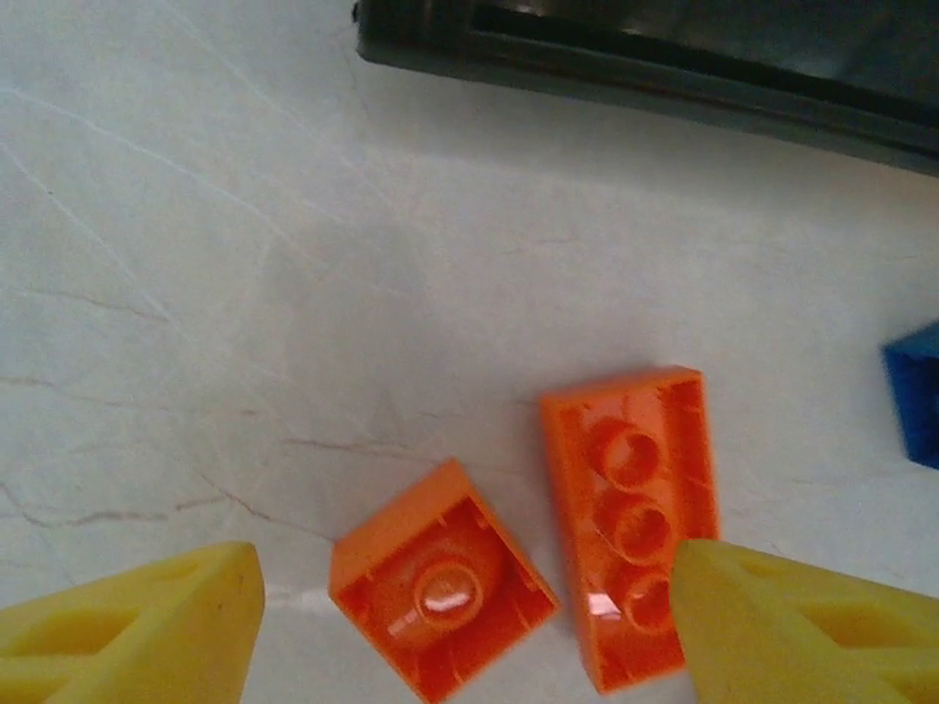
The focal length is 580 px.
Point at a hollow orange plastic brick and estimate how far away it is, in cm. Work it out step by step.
Pixel: (627, 439)
Endpoints: (619, 379), (662, 673)
Apparent size = √((662 - 619)² + (673 - 379)²) = 297 px
Actual size ≈ 6.4 cm
Depth = focal length · actual size / apparent size = 580 · 6.4 / 297 = 12.5 cm
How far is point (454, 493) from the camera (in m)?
0.106
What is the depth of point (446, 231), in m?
0.115
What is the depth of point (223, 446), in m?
0.112
